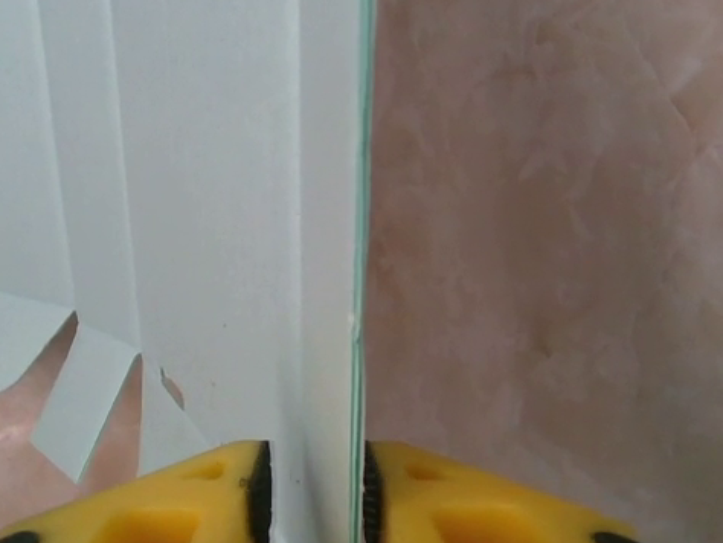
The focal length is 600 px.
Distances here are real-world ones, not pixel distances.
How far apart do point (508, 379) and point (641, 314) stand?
0.243 ft

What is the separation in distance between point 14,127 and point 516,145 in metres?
0.221

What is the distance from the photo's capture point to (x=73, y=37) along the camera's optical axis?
0.172 meters

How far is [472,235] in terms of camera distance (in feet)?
0.963

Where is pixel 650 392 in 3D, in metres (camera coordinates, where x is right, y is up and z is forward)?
(0.140, -0.059, 0.303)

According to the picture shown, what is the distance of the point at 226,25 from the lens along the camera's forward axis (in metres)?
0.132

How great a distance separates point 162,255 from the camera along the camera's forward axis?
18.0cm

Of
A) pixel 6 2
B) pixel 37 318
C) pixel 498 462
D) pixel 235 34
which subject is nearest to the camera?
pixel 235 34

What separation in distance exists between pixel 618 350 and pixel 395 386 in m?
0.111

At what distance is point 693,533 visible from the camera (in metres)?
0.304

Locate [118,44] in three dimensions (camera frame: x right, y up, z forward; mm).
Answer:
(-70, 65, 165)

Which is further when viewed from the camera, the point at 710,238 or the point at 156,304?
the point at 710,238

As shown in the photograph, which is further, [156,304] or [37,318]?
[37,318]

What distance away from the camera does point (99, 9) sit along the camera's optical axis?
0.539ft

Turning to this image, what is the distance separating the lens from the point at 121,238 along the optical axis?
0.627 feet

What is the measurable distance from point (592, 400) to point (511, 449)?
0.046 metres

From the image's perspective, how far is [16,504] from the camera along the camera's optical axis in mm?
257

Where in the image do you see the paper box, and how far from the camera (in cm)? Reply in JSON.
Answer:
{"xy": [131, 148], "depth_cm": 17.5}
